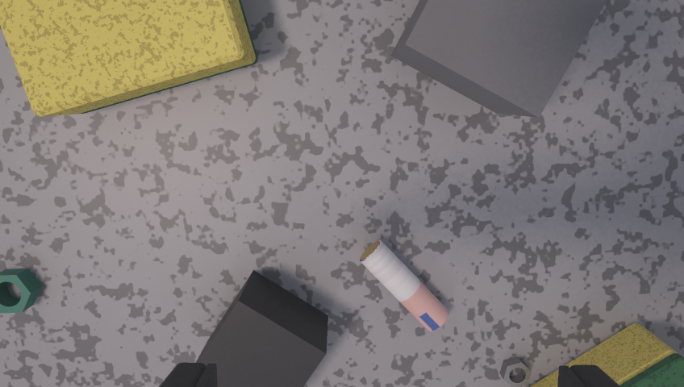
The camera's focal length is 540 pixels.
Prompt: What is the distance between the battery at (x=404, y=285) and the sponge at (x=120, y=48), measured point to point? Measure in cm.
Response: 16.1 centimetres.

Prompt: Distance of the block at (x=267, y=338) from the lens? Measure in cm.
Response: 23.1 centimetres.

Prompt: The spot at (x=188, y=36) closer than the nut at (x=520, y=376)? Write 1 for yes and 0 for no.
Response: 1

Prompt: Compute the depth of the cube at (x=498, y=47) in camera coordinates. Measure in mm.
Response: 195 millimetres.

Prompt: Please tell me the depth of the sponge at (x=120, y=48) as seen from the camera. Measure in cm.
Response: 21.0 centimetres.

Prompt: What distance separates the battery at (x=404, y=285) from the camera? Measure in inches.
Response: 10.1 inches.

